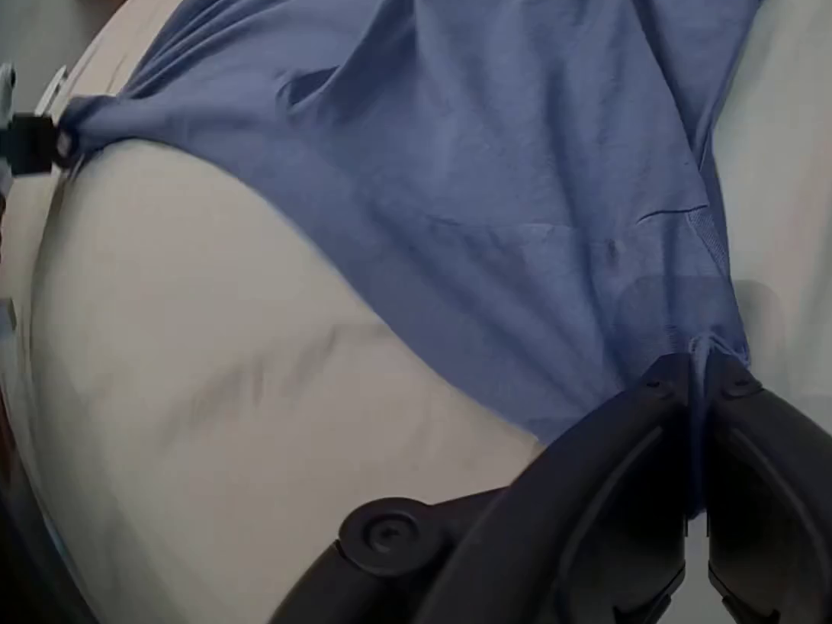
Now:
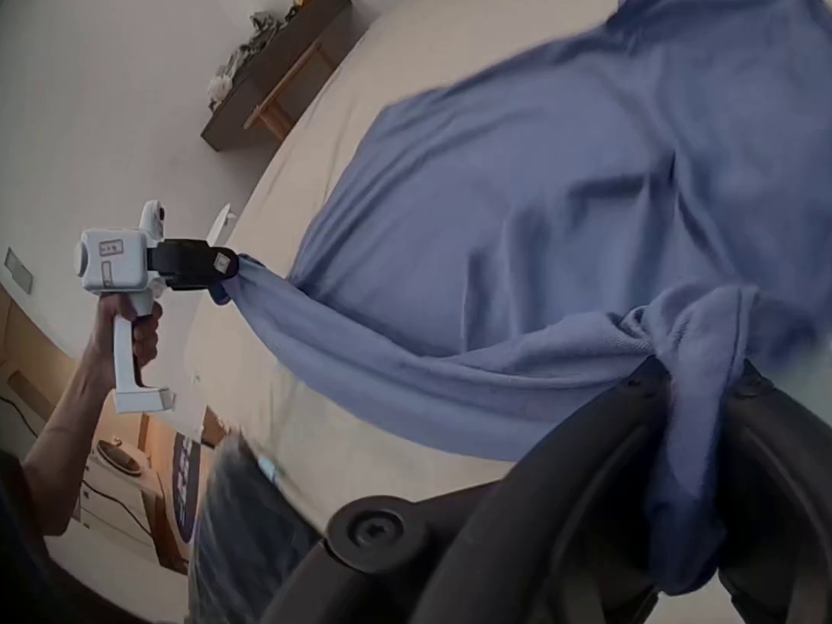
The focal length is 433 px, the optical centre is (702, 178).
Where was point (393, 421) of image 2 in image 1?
out of view
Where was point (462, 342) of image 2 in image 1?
out of view
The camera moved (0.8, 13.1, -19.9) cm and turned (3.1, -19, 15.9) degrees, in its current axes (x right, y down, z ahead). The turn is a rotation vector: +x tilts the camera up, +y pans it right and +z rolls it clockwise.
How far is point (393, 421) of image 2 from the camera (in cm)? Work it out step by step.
Match in image 1: out of view, so can't triangulate
Depth: about 21.5 cm
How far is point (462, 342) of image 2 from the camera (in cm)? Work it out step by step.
Match in image 1: out of view, so can't triangulate
Depth: about 24.0 cm
